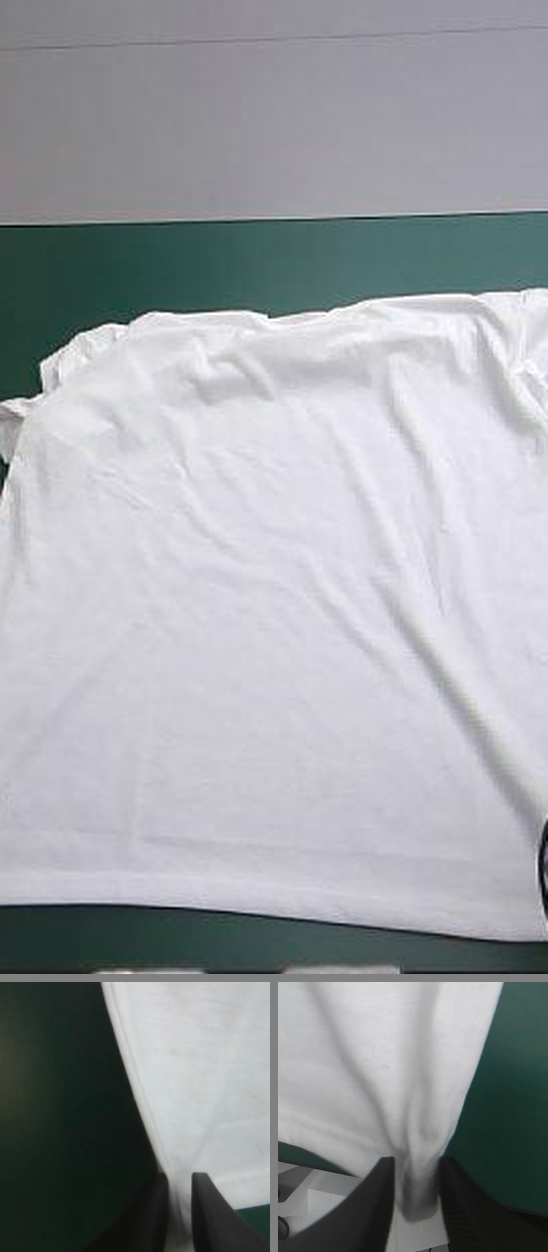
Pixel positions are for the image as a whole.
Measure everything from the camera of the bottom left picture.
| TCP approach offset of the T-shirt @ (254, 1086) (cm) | 5.0 |
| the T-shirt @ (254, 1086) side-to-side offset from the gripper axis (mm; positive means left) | -38 |
